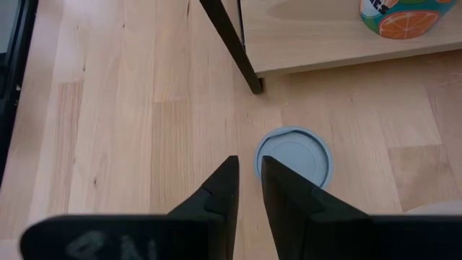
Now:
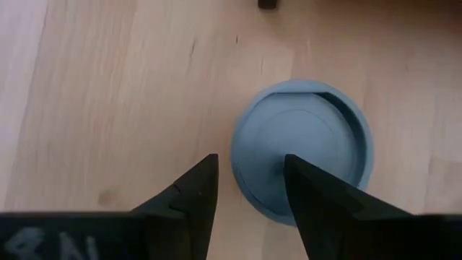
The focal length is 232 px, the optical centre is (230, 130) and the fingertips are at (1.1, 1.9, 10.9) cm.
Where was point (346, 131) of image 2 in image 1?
[317, 149]
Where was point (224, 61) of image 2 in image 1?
[243, 127]
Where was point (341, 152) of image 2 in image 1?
[317, 161]
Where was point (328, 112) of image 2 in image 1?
[305, 140]
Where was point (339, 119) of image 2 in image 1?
[312, 143]
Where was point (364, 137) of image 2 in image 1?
[325, 151]
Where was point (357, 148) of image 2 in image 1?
[325, 158]
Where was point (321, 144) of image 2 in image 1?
[303, 158]
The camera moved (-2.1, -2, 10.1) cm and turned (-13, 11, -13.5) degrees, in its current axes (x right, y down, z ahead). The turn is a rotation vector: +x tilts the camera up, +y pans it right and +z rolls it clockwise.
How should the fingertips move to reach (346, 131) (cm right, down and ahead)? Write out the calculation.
Same point in image 1: (317, 149)
Lens distortion: small
With the camera's turn undone = (317, 149) rotated by (13, -11, 13.5) degrees = (269, 111)
Disparity in x = 269 - 346 = -77 px
Pixels from centre = 269 - 230 = 39 px
Depth = (focal length * move right - pixels from centre * move ahead) / disparity = (232 * (-2.1) - 39 * 10.1) / (-77) = (-487.2 - 393.9) / (-77) = -881.1 / (-77) = 11.4 cm
Right of the camera = (x - centre x) * depth / focal length = (346 - 230) * 11.4 / 232 = 5.7 cm
Down from the camera = (y - centre y) * depth / focal length = (131 - 130) * 11.4 / 232 = 0.0 cm
From the fingertips = (right, down, depth) - fingertips = (5.7, 0.0, 11.4) - (1.1, 1.9, 10.9) = (4.6, -1.9, 0.5) cm
Between the fingers? maybe
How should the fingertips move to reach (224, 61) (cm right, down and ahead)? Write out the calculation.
Same point in image 1: (243, 127)
Lens distortion: small
With the camera's turn undone = (243, 127) rotated by (13, -11, 13.5) degrees = (205, 71)
Disparity in x = 205 - 224 = -19 px
Pixels from centre = 205 - 230 = -25 px
Depth = (focal length * move right - pixels from centre * move ahead) / disparity = (232 * (-2.1) - (-25) * 10.1) / (-19) = (-487.2 - (-252.5)) / (-19) = -234.7 / (-19) = 12.4 cm
Right of the camera = (x - centre x) * depth / focal length = (224 - 230) * 12.4 / 232 = -0.3 cm
Down from the camera = (y - centre y) * depth / focal length = (61 - 130) * 12.4 / 232 = -3.7 cm
From the fingertips = (right, down, depth) - fingertips = (-0.3, -3.7, 12.4) - (1.1, 1.9, 10.9) = (-1.4, -5.6, 1.5) cm
Between the fingers? no
